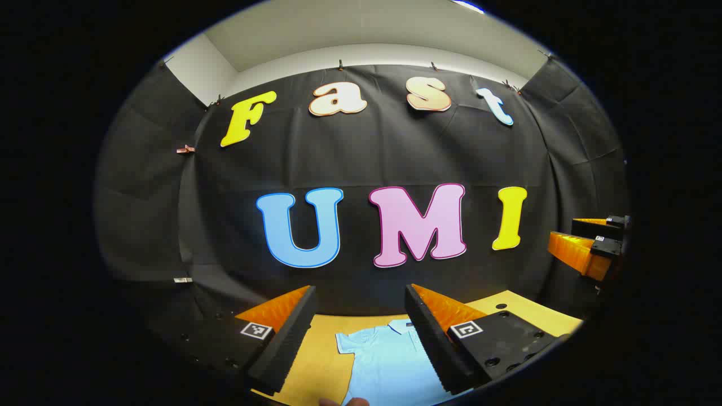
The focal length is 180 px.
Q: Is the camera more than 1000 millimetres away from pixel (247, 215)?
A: No.
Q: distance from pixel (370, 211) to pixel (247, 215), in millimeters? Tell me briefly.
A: Somewhere around 465 millimetres.
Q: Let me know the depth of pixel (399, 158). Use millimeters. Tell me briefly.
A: I'd say 608 millimetres.
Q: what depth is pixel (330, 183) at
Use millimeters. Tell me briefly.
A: I'd say 602 millimetres.
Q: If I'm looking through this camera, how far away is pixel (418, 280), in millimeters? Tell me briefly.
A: Pixel (418, 280) sits about 600 millimetres away.
